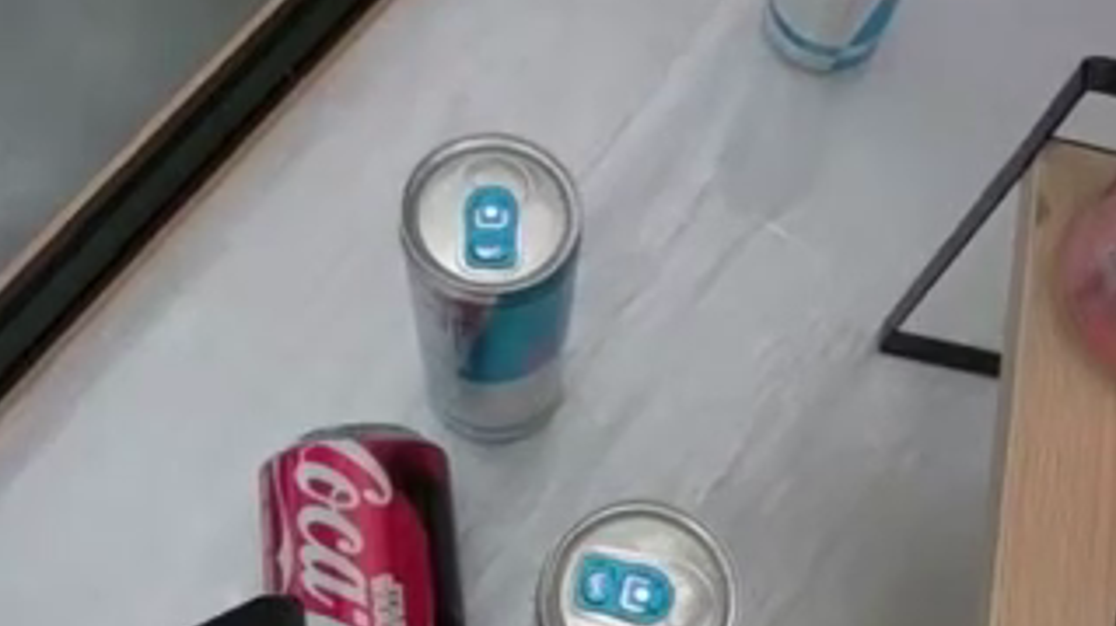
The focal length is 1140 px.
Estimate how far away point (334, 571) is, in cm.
35.6
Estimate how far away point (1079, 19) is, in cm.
52.6
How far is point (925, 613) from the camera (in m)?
0.43
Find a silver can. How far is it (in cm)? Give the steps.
Position in the image: (495, 218)
Endpoints: (414, 288), (571, 288)
Size in pixels = 571 - 414 = 157 px
Real size ~ 4.6 cm
Depth = focal length * real size / size in pixels = 1140 * 4.6 / 157 = 33.4 cm
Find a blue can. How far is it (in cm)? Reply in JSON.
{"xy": [837, 1], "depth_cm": 46.2}
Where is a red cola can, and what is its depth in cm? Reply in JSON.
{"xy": [355, 491], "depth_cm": 36.4}
